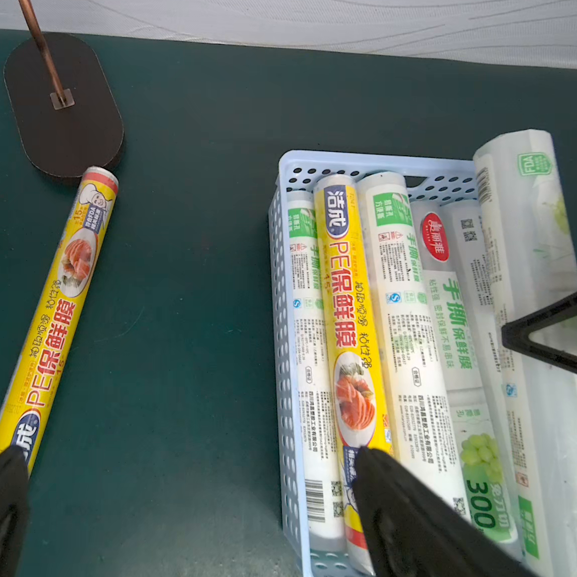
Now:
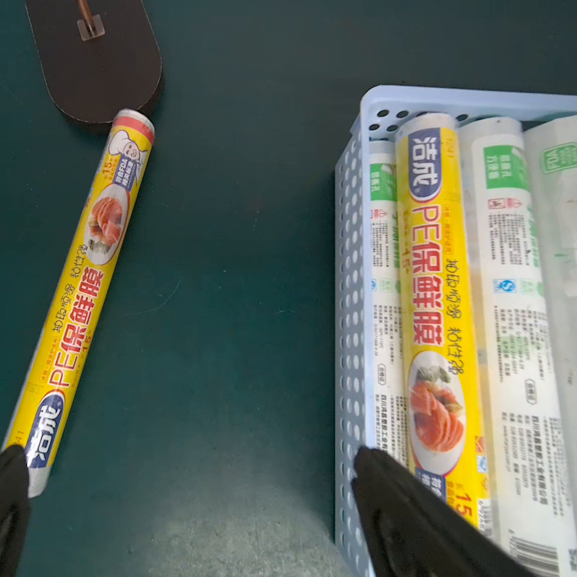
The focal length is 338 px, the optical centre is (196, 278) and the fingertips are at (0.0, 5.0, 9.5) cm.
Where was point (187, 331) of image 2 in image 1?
[150, 352]
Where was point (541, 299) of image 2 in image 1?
[421, 305]
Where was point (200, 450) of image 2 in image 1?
[164, 458]
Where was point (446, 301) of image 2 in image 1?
[357, 313]
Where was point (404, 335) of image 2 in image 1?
[328, 341]
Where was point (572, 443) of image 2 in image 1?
[450, 414]
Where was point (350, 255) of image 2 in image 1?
[280, 280]
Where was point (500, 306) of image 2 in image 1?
[391, 313]
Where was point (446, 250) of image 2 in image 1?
[354, 275]
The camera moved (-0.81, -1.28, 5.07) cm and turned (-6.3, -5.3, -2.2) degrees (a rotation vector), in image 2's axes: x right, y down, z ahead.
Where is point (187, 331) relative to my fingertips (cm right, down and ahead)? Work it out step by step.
In image 1: (150, 352)
Lens distortion: small, but non-square pixels can throw off triangulation
Depth by eye ≈ 29.7 cm
Right of the camera ≈ -0.8 cm
Down from the camera ≈ 4.4 cm
From the fingertips = (right, down, depth) − fingertips = (-0.8, 4.4, 29.7) − (0.0, 5.0, 9.5) = (-0.8, -0.6, 20.2) cm
Between the fingers? no
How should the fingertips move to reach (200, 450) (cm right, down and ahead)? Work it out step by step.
In image 1: (164, 458)
Lens distortion: small
With the camera's turn undone = (164, 458) rotated by (6.3, 5.3, 2.2) degrees = (190, 411)
Parallax in y = 411 − 450 = -39 px
Pixels from centre = 411 − 278 = 133 px
Depth = (focal length × move down − pixels from centre × move ahead) ÷ parallax = (338 × (-1.28) − 133 × 5.07) ÷ (-39) = (-432.64 − 674.31) ÷ (-39) = -1106.95 ÷ (-39) = 28.4 cm
Right of the camera ≈ 0.3 cm
Down from the camera ≈ 13.6 cm
From the fingertips = (right, down, depth) − fingertips = (0.3, 13.6, 28.4) − (0.0, 5.0, 9.5) = (0.3, 8.6, 18.9) cm
Between the fingers? no
